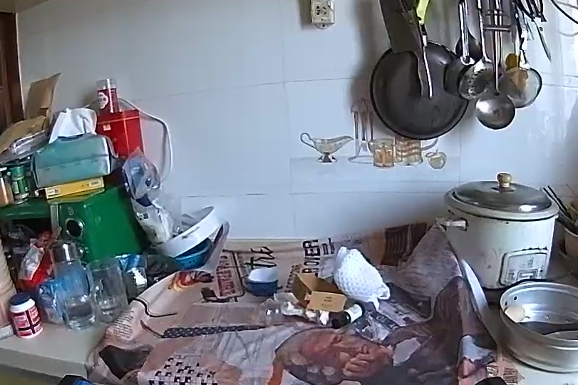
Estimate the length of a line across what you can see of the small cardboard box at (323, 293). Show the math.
Real span ≈ 10.3 cm
Endpoints: (292, 289), (345, 296)
Span in the image = √((345 - 292)² + (296 - 289)²) = 53 px
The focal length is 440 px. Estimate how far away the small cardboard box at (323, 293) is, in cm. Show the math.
Depth = focal length × real span / span in the image = 440 × 10.3 / 53 = 85.5 cm
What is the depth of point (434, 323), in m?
0.796
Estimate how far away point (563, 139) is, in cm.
93.3
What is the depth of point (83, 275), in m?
0.874
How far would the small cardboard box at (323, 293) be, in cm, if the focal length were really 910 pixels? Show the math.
Depth = focal length × real span / span in the image = 910 × 10.3 / 53 = 176.8 cm
